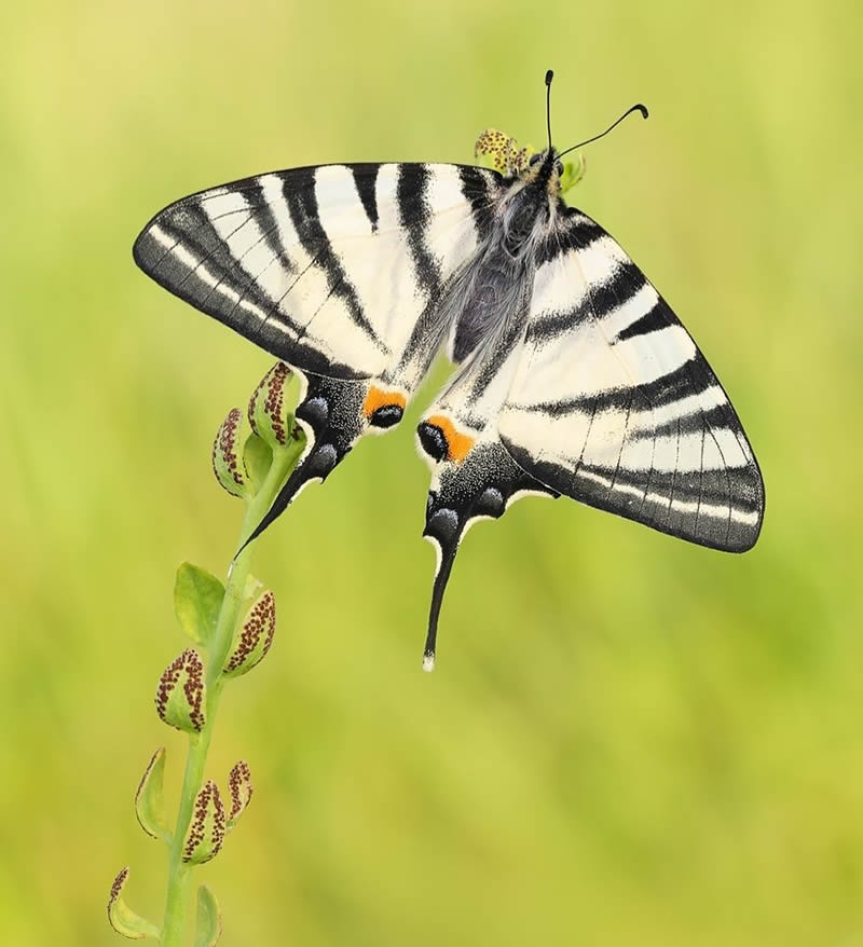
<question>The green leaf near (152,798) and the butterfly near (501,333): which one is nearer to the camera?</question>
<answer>the green leaf</answer>
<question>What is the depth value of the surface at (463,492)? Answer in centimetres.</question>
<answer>20.1 centimetres</answer>
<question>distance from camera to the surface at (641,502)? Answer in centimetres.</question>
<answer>19.5 centimetres</answer>
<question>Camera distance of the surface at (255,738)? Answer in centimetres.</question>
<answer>24.8 centimetres</answer>
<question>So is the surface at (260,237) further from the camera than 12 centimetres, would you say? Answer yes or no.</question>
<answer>yes</answer>
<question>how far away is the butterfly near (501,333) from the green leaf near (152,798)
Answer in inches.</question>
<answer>2.6 inches</answer>
